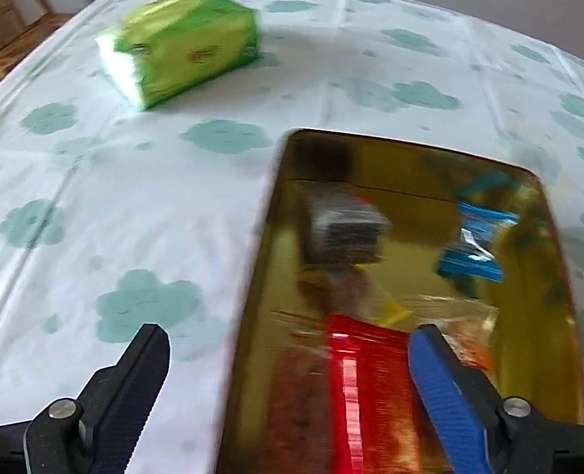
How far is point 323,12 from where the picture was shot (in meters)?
0.424

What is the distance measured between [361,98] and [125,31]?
0.217 metres

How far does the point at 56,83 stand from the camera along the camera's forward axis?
0.335 meters

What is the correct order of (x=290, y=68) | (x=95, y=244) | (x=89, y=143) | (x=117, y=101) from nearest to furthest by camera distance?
1. (x=95, y=244)
2. (x=89, y=143)
3. (x=117, y=101)
4. (x=290, y=68)

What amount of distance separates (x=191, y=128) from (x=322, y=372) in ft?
0.702

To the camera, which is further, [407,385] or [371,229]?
[371,229]

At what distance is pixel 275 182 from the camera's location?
0.207 metres

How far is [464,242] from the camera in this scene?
22.6 cm

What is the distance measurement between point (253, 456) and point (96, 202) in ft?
0.654

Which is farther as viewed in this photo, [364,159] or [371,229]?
[364,159]

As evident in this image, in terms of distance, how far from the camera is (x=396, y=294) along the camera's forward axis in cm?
22.6

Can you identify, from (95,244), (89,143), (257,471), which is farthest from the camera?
(89,143)

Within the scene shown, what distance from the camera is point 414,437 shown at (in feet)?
0.516

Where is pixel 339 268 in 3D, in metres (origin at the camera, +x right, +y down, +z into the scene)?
(0.024, 0.017, 0.200)

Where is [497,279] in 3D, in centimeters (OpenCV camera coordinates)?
(12.5, 2.7, 21.0)

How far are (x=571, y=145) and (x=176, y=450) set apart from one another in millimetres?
432

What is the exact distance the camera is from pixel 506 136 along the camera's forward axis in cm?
31.2

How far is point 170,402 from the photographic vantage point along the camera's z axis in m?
0.184

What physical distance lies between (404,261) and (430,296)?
1.30 inches

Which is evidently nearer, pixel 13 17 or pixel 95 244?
pixel 95 244

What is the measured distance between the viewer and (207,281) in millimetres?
224

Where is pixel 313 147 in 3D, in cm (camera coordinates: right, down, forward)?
(1.3, -5.5, 23.3)

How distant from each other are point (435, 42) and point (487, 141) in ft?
0.583
